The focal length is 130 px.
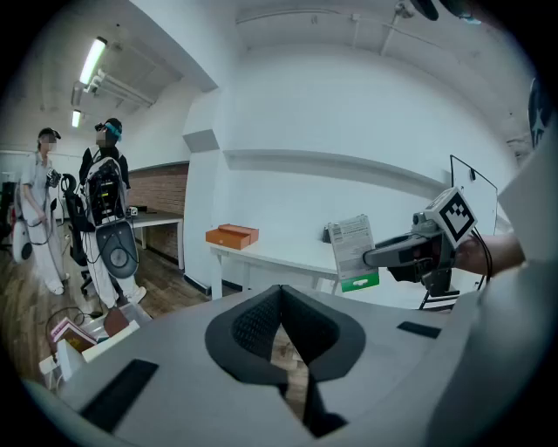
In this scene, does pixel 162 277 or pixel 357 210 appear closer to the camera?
pixel 357 210

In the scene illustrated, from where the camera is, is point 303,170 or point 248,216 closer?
point 303,170

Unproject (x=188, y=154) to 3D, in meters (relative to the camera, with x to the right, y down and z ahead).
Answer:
(-1.140, -0.861, 1.347)

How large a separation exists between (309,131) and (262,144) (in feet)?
1.467

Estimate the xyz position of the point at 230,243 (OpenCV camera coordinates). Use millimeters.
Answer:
(-275, 113, 704)

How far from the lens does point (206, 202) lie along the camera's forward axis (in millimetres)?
1233

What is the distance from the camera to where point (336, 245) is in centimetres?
21.5

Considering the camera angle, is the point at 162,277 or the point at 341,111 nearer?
the point at 341,111

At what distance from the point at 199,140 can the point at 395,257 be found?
165.0 cm

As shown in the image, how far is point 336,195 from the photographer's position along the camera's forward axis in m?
1.194

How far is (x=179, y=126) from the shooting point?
4.481 feet

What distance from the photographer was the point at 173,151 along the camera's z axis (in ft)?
4.595

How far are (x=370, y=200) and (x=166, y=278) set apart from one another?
2.573 m

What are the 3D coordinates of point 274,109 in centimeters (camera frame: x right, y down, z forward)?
(-5.6, -112.8, 107.3)

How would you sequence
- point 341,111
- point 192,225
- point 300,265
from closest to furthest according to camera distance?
1. point 300,265
2. point 341,111
3. point 192,225

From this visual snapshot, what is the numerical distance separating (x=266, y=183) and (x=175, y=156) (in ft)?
4.465

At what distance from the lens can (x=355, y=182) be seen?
1.150m

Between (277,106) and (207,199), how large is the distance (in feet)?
3.872

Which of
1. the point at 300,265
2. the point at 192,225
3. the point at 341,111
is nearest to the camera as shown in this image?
the point at 300,265

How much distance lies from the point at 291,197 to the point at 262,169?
1.391 ft

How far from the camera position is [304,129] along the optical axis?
1040 millimetres

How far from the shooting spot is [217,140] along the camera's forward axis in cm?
109.3

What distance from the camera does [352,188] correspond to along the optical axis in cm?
116.0
